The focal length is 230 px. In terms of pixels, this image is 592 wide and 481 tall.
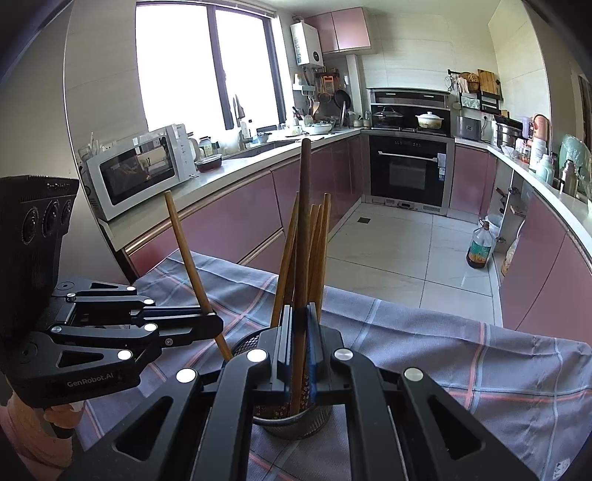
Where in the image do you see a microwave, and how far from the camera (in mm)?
[137, 170], 638 mm

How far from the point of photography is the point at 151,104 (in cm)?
90.9

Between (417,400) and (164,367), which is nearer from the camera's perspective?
(417,400)

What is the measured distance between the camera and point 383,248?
5.388 feet

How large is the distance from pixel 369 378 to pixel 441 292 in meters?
1.438

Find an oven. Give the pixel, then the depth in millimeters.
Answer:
[411, 170], 1857 millimeters

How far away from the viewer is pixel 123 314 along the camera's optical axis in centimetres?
12.2

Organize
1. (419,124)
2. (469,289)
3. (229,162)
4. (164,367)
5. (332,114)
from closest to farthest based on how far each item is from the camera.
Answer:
(164,367) < (229,162) < (469,289) < (419,124) < (332,114)

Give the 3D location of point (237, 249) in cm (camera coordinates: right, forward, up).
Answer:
(-25.2, 93.3, 2.9)

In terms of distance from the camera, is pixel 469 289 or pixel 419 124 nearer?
pixel 469 289

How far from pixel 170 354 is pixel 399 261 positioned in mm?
1525

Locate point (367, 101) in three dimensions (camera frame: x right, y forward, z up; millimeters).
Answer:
(803, 2065, 1758)

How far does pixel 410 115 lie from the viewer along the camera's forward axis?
5.780 feet

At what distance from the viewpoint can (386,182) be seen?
207.8cm

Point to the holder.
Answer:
(292, 426)

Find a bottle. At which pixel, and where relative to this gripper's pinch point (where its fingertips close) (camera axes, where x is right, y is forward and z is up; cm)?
[480,248], offset (126.0, 106.5, 9.1)

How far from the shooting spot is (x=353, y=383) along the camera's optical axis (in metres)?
0.064

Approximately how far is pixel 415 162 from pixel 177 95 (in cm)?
202.4

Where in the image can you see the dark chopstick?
(305, 222)

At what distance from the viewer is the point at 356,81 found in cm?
195.4

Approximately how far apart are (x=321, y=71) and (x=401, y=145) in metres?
1.305

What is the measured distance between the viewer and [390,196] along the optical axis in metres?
2.135
